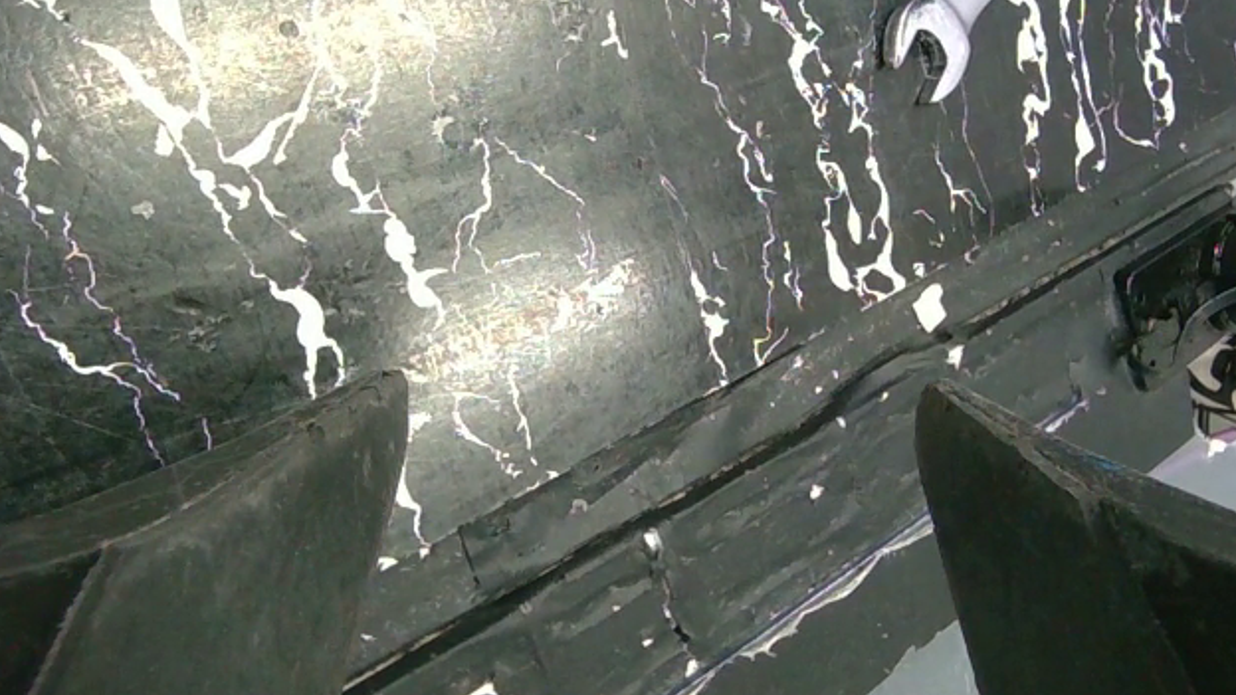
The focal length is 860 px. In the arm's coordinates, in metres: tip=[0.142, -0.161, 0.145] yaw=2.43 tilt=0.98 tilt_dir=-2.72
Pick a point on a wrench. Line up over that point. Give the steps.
Wrench: pixel (935, 18)
Where the gripper would land: (428, 340)
Error right in the picture ≈ 0.211 m
Error up in the picture ≈ 0.129 m
Picture right, in the arm's axes = (cos(yaw), sin(yaw)) = (cos(2.43), sin(2.43)) = (-0.757, 0.653)
Picture up, in the arm's axes = (-sin(yaw), cos(yaw)) = (-0.653, -0.757)
Move = error right * picture right + error up * picture up = 0.211 * (-0.757, 0.653) + 0.129 * (-0.653, -0.757) = (-0.244, 0.040) m
Goal = tip + move = (0.142, -0.161) + (-0.244, 0.040) = (-0.102, -0.121) m
Distance to move = sqrt((-0.244)^2 + 0.040^2) = 0.247 m
Lined up already (within 0.02 m)? 0.247 >= 0.02, so no
